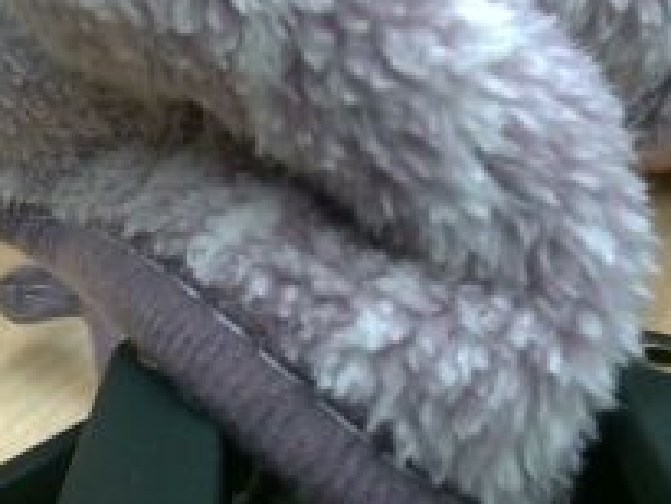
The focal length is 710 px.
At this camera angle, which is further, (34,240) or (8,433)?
(8,433)

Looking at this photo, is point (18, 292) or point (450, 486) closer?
point (450, 486)

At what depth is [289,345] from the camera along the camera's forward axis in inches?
2.64

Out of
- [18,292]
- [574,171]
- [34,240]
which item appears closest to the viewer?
[574,171]

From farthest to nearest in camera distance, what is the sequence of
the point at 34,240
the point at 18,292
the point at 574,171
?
the point at 18,292 > the point at 34,240 > the point at 574,171

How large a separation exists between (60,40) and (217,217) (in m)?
0.025

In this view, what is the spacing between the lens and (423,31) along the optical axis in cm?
6.1

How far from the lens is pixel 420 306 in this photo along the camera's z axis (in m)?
0.066

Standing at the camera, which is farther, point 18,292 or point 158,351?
point 18,292

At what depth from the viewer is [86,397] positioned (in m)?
0.173

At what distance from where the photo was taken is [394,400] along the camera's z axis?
0.065 metres

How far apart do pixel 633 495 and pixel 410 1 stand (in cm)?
4.9

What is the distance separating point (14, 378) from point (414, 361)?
0.141 meters

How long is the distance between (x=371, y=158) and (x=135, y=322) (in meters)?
0.030

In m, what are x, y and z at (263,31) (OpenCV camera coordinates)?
(-0.006, -0.020, 0.062)

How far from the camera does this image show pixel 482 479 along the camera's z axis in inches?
2.62

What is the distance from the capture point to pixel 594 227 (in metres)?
0.064

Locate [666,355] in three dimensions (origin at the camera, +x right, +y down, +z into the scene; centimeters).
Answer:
(3.5, 1.1, 7.8)

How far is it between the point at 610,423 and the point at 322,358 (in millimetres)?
29

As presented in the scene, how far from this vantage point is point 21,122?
0.078 meters

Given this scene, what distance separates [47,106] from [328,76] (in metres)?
0.035

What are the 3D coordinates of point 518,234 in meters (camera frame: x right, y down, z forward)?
(0.016, -0.002, 0.065)

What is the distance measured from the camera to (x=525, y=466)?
0.220 feet
